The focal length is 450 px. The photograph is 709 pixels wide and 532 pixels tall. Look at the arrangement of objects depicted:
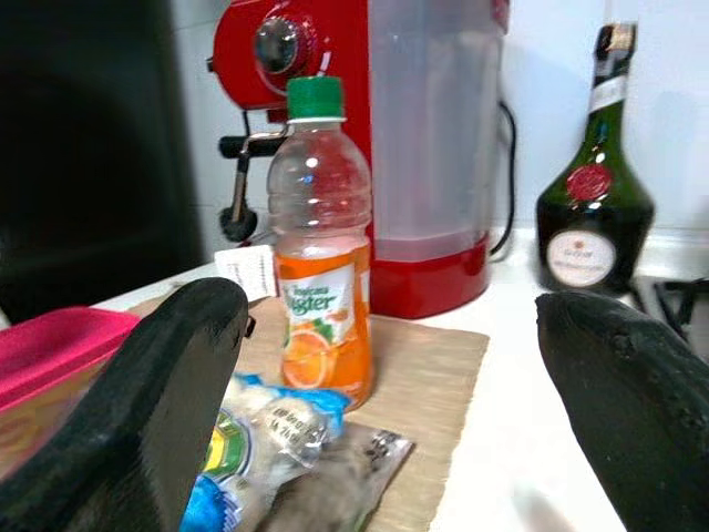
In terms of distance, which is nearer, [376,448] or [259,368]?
[376,448]

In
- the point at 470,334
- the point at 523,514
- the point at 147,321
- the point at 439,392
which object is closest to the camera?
the point at 147,321

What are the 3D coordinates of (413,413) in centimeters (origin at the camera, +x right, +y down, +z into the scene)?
(3.4, 8.6, 25.2)

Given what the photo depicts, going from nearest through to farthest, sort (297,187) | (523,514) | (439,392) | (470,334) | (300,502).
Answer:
(300,502), (523,514), (297,187), (439,392), (470,334)

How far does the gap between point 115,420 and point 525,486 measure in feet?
0.650

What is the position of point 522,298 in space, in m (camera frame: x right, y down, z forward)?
(0.158, 0.034, 0.416)

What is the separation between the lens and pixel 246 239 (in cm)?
50.3

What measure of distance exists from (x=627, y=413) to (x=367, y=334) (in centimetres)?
18.9

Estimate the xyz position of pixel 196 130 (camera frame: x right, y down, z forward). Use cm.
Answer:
(-25.7, -21.6, 73.0)

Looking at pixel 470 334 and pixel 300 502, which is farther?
pixel 470 334

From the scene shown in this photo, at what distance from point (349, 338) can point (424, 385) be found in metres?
0.070

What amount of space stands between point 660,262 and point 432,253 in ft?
0.847

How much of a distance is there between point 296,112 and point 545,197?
0.289 metres

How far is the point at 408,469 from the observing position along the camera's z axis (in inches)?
8.23

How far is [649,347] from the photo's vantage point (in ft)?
0.220

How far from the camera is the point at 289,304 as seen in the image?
0.240m

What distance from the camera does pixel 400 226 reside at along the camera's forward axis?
366 mm

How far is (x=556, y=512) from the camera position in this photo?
0.185m

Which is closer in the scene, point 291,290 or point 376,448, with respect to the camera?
point 376,448

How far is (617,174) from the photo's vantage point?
1.260ft

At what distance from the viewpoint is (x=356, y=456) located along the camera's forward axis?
0.628ft

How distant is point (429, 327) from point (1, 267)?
47.0cm

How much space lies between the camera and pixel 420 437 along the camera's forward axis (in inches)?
9.13
